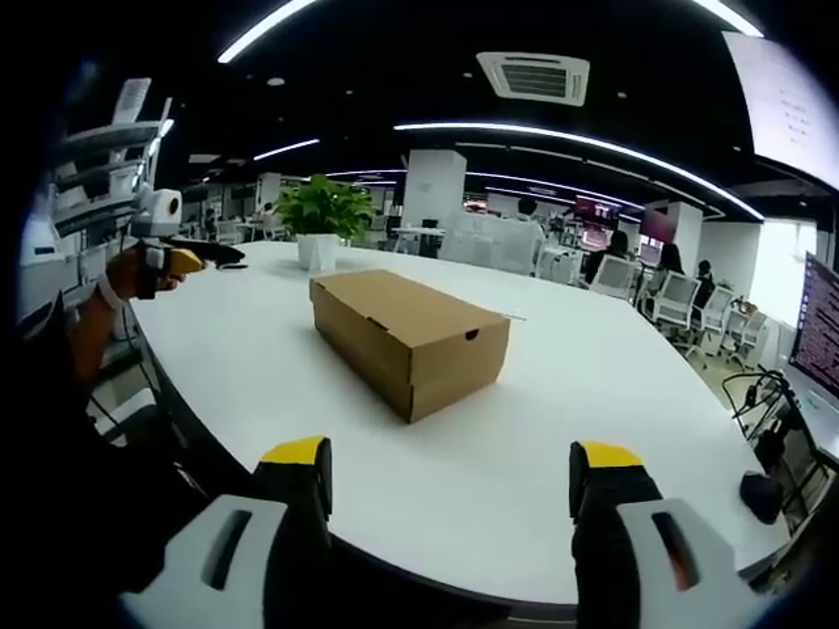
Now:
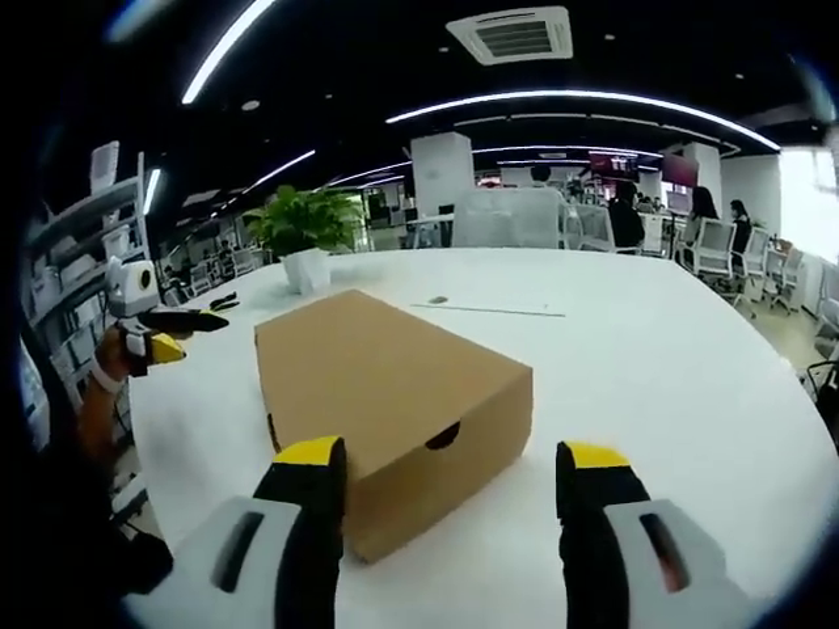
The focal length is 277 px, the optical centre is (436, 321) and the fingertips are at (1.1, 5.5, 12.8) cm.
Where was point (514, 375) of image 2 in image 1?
[498, 320]
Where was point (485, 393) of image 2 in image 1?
[482, 323]
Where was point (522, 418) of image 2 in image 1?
[500, 351]
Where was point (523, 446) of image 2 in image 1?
[498, 373]
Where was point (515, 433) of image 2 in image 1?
[496, 360]
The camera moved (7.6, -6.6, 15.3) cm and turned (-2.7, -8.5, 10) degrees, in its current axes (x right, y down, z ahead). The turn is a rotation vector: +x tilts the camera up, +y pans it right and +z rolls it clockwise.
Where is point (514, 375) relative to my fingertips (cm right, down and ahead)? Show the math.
In image 1: (498, 320)
Lens distortion: small
Without the rotation = (498, 320) rotated by (2.7, 8.5, -10) degrees = (541, 292)
Shift in y = 292 - 375 = -83 px
Pixels from centre = 292 - 321 = -29 px
Depth = (focal length · move down - pixels from centre · move ahead) / shift = (277 · (-6.6) - (-29) · 15.3) / (-83) = (-1828.2 - (-443.7)) / (-83) = -1384.5 / (-83) = 16.7 cm
Right of the camera ≈ 4.9 cm
Down from the camera ≈ 3.4 cm
From the fingertips = (right, down, depth) - fingertips = (4.9, 3.4, 16.7) - (1.1, 5.5, 12.8) = (3.8, -2.1, 3.9) cm
Between the fingers? no
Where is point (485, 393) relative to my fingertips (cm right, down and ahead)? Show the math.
In image 1: (482, 323)
Lens distortion: small
Without the rotation = (482, 323) rotated by (2.7, 8.5, -10) degrees = (524, 298)
Shift in y = 298 - 393 = -95 px
Pixels from centre = 298 - 321 = -23 px
Depth = (focal length · move down - pixels from centre · move ahead) / shift = (277 · (-6.6) - (-23) · 15.3) / (-95) = (-1828.2 - (-351.9)) / (-95) = -1476.3 / (-95) = 15.5 cm
Right of the camera ≈ 2.9 cm
Down from the camera ≈ 4.2 cm
From the fingertips = (right, down, depth) - fingertips = (2.9, 4.2, 15.5) - (1.1, 5.5, 12.8) = (1.8, -1.3, 2.7) cm
Between the fingers? no
